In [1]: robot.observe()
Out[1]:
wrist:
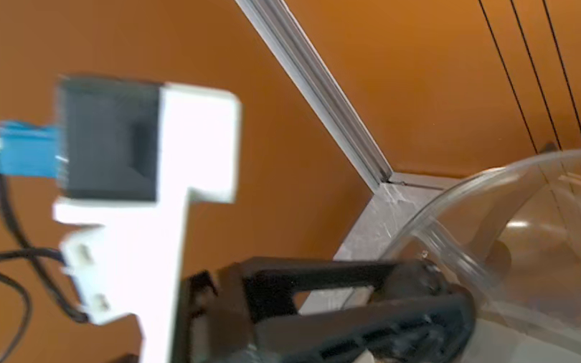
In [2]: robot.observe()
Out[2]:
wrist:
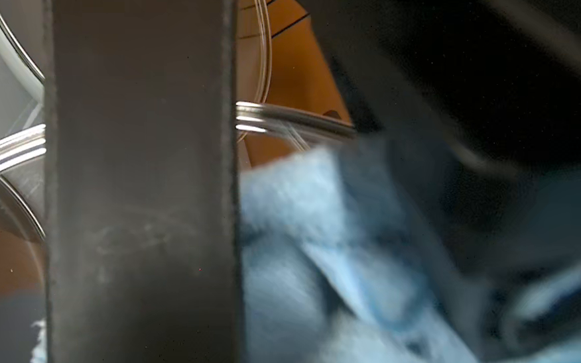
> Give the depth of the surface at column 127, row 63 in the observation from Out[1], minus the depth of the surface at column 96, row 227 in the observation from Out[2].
61.5 cm
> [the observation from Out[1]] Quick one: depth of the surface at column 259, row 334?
Approx. 15.4 cm
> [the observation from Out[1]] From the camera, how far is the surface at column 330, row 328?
Approx. 15.5 cm
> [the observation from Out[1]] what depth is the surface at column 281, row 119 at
Approx. 80.8 cm
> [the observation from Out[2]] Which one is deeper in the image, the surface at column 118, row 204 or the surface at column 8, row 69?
The surface at column 8, row 69
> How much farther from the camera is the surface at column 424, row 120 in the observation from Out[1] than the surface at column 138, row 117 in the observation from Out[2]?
66.4 cm
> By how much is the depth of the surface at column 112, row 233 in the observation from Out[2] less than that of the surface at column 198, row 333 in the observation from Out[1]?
10.3 cm
